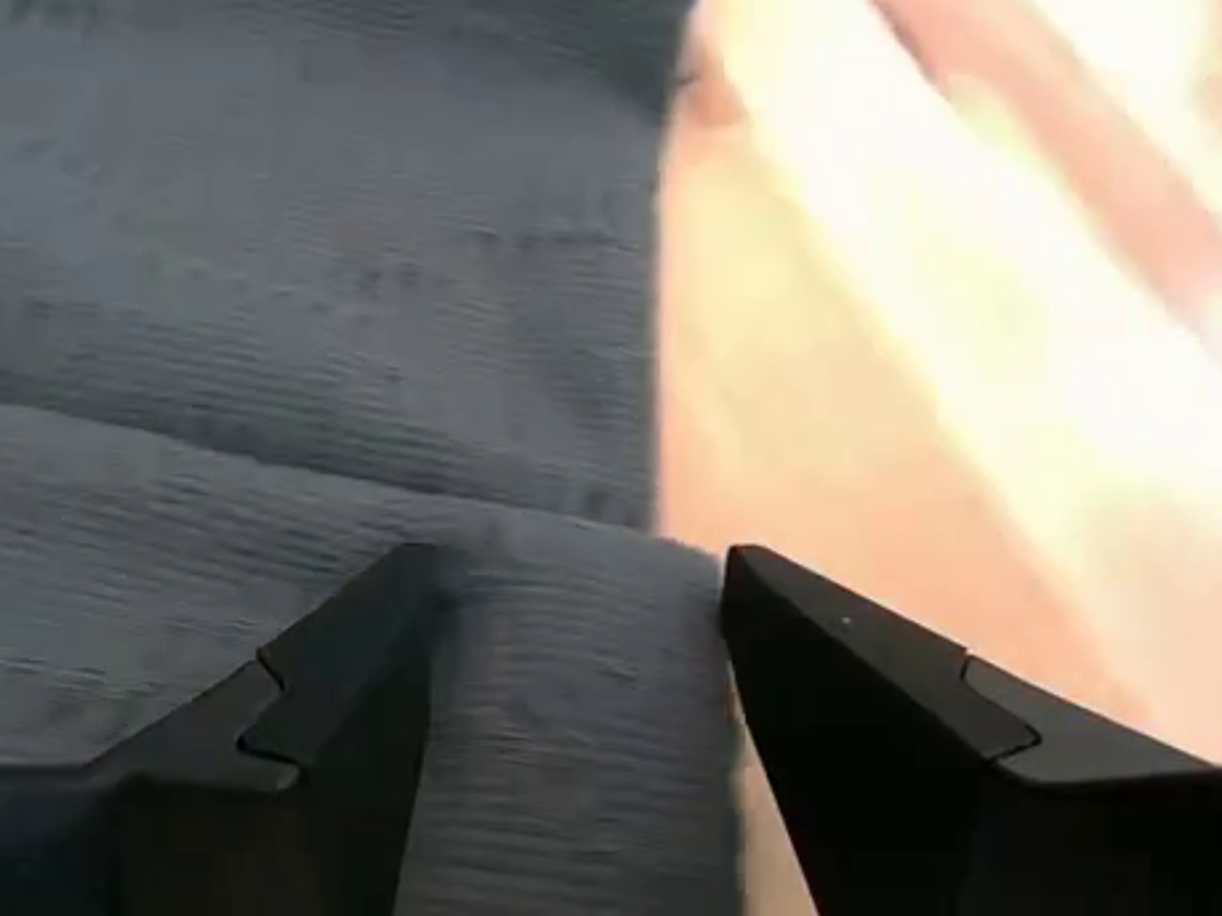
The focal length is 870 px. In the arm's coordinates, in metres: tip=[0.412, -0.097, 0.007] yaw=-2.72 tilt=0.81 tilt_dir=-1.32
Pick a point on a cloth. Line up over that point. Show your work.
Cloth: pixel (158, 235)
Where the gripper would land: (594, 586)
Error right in the picture ~ -0.062 m
Error up in the picture ~ 0.049 m
Picture right, in the arm's axes = (cos(yaw), sin(yaw)) = (cos(-2.72), sin(-2.72)) = (-0.912, -0.409)
Picture up, in the arm's axes = (-sin(yaw), cos(yaw)) = (0.409, -0.912)
Move = error right * picture right + error up * picture up = -0.062 * (-0.912, -0.409) + 0.049 * (0.409, -0.912) = (0.077, -0.019) m
New position = tip + move = (0.412, -0.097) + (0.077, -0.019) = (0.489, -0.116) m
Distance to move = sqrt(0.077**2 + (-0.019)**2) = 0.079 m
Lined up before the move (within 0.02 m)? 0.079 >= 0.02, so no
